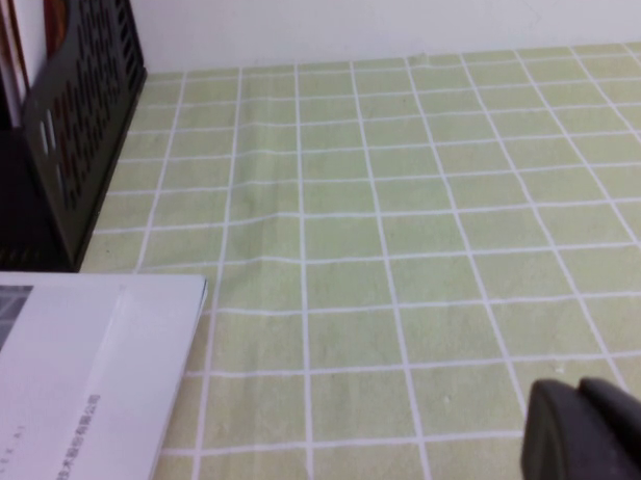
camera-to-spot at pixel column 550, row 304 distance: 0.34 m
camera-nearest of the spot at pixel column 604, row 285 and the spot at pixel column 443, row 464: the spot at pixel column 443, row 464
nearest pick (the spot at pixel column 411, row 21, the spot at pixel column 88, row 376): the spot at pixel column 88, row 376
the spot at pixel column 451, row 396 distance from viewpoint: 0.30 m
